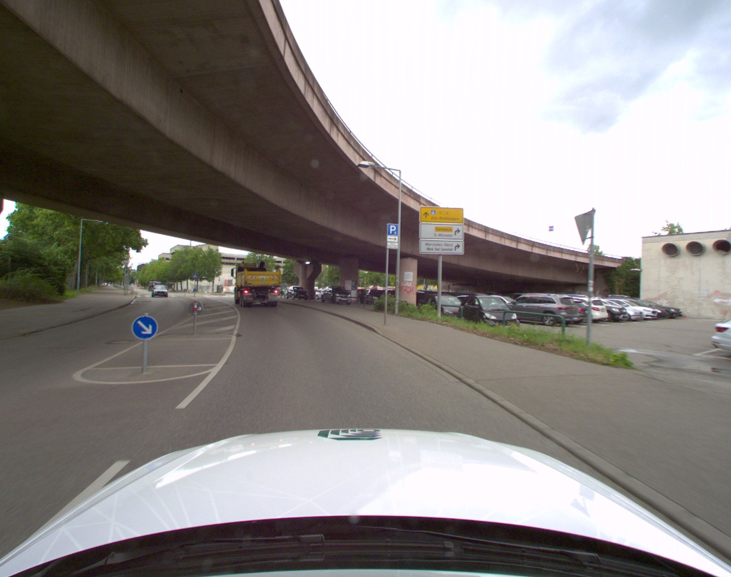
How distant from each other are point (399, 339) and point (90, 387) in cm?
703

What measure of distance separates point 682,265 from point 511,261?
55.2ft

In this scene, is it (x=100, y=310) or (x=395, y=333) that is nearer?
(x=395, y=333)

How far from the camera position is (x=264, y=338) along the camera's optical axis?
11.0 metres

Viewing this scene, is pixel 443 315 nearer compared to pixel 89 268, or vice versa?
pixel 443 315

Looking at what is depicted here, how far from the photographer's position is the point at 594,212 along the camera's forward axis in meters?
8.51

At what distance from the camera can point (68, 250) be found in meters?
40.4

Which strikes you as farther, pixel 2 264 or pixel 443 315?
pixel 2 264

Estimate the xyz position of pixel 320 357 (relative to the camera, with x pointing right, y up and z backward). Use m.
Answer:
(-0.98, -1.44, -8.03)

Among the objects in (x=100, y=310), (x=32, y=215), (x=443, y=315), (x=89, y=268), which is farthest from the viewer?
(x=89, y=268)

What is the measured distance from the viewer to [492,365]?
22.5 ft

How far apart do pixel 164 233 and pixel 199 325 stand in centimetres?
2420

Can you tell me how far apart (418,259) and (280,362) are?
109ft

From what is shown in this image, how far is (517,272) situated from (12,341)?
155 ft

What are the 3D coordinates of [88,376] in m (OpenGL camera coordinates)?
(-4.76, -1.49, -6.26)

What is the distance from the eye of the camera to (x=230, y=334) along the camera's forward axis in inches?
466

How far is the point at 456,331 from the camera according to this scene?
12100 millimetres

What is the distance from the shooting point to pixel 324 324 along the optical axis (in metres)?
15.0

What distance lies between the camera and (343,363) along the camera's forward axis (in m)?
7.34

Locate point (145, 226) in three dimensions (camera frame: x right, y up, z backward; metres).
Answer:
(-17.83, 4.95, -29.69)

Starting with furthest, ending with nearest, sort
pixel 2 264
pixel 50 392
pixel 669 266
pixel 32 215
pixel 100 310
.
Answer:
1. pixel 32 215
2. pixel 669 266
3. pixel 2 264
4. pixel 100 310
5. pixel 50 392

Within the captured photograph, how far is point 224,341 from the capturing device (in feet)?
33.7

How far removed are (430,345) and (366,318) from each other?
7.29 m
